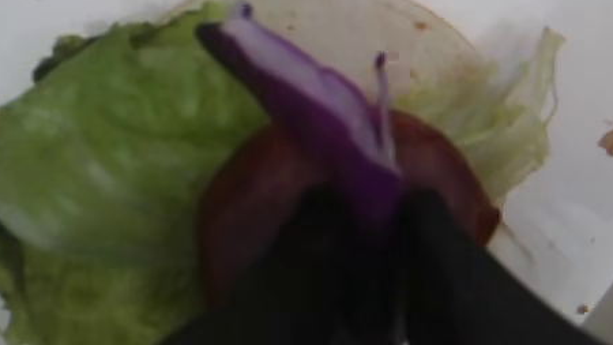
Relative to my fingers, the reddish-brown meat patty at (x=249, y=198) is on my left.
Distance from the claw tips to the purple cabbage strip at (x=319, y=102) is estimated at 1.1 inches.
The distance from the camera to the reddish-brown meat patty at (x=249, y=198) is 4.7 inches.
